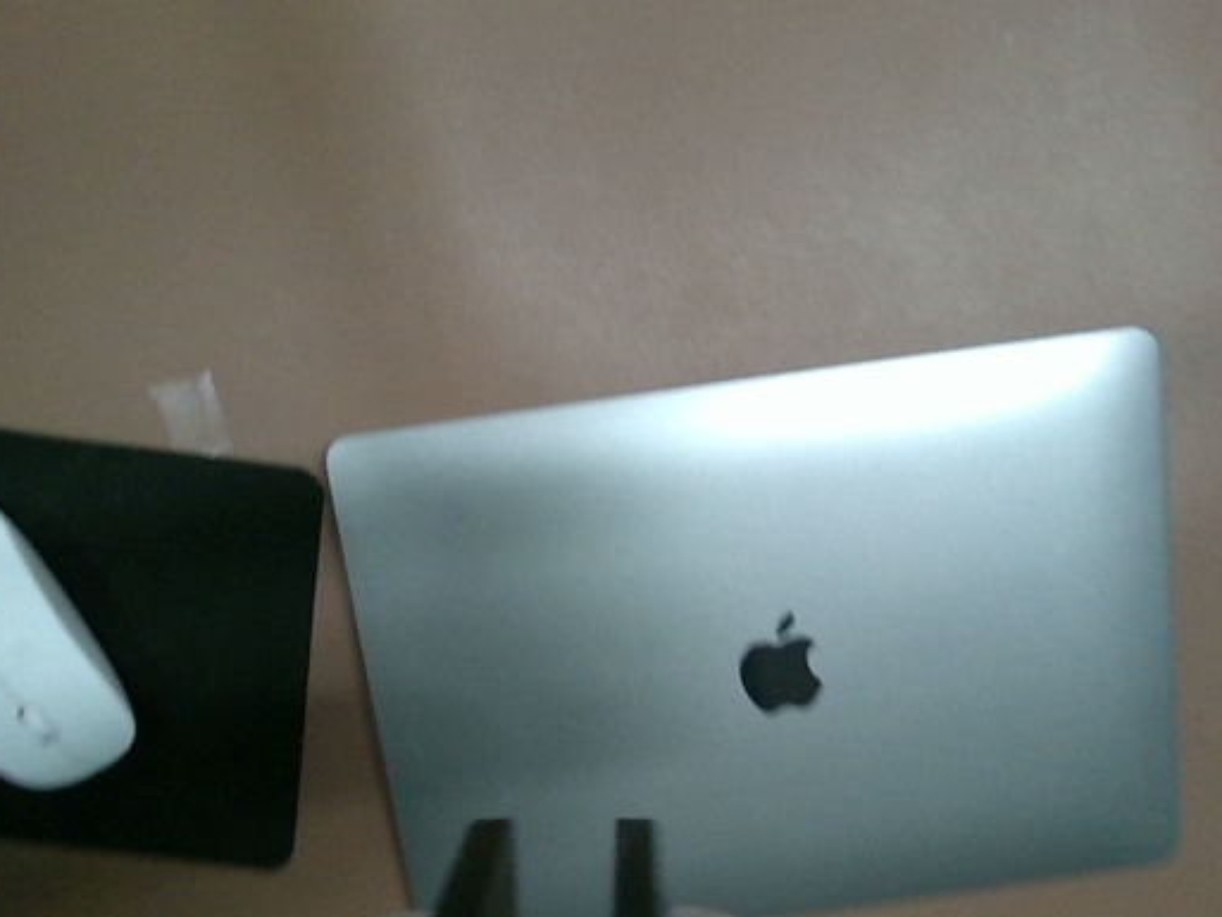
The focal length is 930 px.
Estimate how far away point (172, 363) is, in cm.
33.1
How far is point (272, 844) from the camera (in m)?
0.36
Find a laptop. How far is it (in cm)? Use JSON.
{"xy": [830, 622], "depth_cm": 34.5}
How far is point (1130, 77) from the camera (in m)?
0.32
